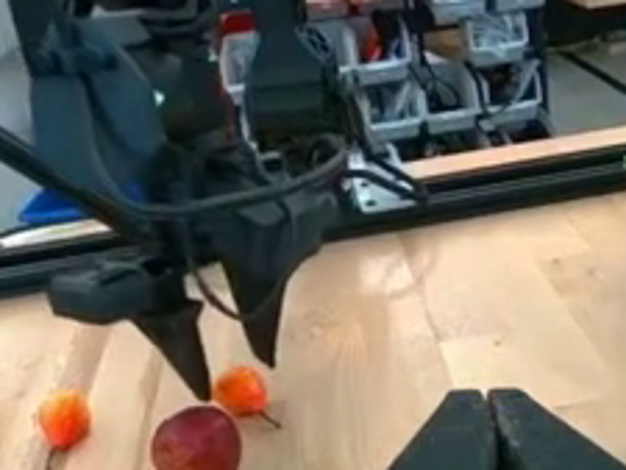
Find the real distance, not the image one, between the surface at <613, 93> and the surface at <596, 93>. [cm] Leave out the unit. 7.6
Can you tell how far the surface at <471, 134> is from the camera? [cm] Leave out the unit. 242.7
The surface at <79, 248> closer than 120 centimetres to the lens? yes
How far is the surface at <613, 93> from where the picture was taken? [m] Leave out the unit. 3.722
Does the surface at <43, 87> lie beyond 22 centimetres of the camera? yes
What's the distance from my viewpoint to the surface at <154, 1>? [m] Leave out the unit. 0.463
